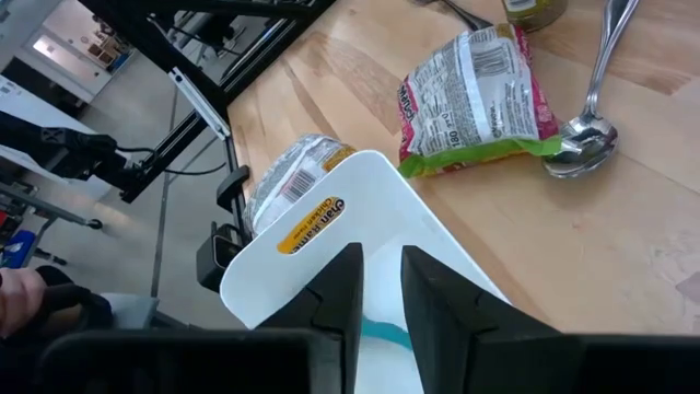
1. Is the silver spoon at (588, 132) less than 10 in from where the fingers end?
yes
